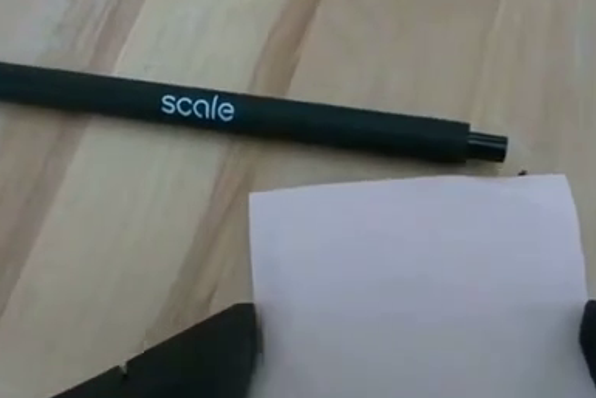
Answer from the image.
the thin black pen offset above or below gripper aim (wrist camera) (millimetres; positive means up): 43
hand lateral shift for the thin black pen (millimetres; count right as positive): -45
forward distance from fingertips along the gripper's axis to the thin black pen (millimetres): 17
